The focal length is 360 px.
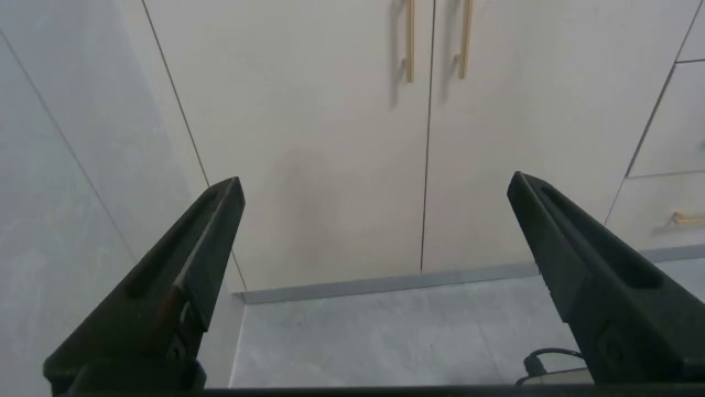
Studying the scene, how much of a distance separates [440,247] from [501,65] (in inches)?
14.47

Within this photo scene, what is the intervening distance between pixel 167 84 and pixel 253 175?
7.25 inches

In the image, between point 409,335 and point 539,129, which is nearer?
point 539,129

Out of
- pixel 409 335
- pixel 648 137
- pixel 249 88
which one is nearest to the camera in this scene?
pixel 249 88

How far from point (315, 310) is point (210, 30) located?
0.619 meters

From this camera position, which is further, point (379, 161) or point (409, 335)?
point (409, 335)

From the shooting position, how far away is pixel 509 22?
50.3 cm

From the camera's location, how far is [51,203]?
343 millimetres

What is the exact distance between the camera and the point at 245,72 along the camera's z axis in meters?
0.511

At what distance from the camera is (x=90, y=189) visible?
394mm

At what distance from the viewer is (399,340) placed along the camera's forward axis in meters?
0.785

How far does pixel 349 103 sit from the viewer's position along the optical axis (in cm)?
55.1

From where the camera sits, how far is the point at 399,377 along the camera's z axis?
731mm

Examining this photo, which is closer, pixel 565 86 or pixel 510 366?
pixel 565 86

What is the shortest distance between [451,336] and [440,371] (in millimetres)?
80

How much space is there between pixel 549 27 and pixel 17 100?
0.631 meters

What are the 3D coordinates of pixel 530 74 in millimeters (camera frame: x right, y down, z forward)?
(276, -192, 550)

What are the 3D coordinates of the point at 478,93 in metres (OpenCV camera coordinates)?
(0.199, -0.166, 0.558)

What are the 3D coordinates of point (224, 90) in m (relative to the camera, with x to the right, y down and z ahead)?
(-0.183, -0.159, 0.525)

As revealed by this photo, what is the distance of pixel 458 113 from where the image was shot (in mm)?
575

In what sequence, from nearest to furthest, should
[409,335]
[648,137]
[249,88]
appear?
[249,88] < [648,137] < [409,335]

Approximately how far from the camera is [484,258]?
2.546 feet

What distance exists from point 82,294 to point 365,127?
423 mm
